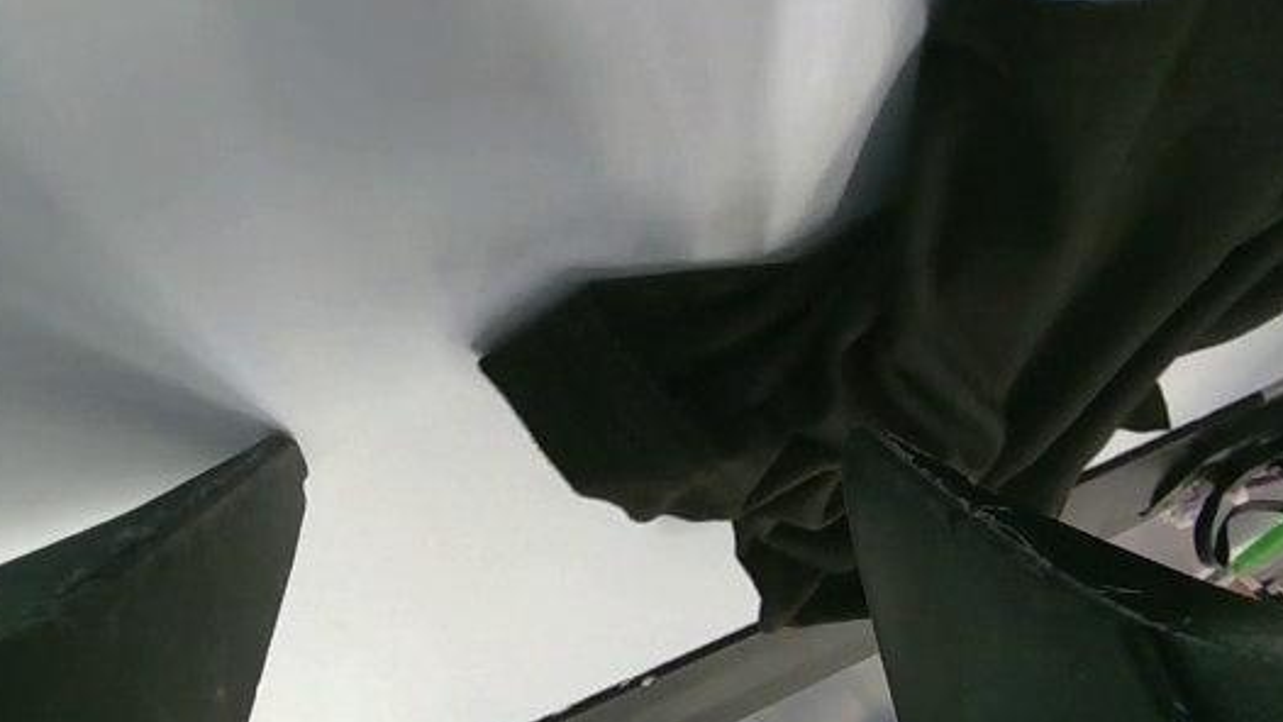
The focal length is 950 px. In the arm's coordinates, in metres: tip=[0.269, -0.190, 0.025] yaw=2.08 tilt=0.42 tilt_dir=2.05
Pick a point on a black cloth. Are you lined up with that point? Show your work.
Black cloth: at (1118, 196)
Spot straight below the gripper: (560, 441)
Error right in the image ≈ 0.090 m
Error up in the image ≈ 0.026 m
Image right, in the arm's axes = (cos(yaw), sin(yaw)) = (cos(2.08), sin(2.08)) = (-0.487, 0.873)
Image up, in the arm's axes = (-sin(yaw), cos(yaw)) = (-0.873, -0.487)
Move = error right × image right + error up × image up = 0.090 × (-0.487, 0.873) + 0.026 × (-0.873, -0.487) = (-0.067, 0.066) m
Goal = tip + move = (0.269, -0.190) + (-0.067, 0.066) = (0.202, -0.124) m
Distance to move = √((-0.067)² + 0.066²) = 0.094 m
Lined up (within 0.02 m)? 0.094 ≥ 0.02, so no
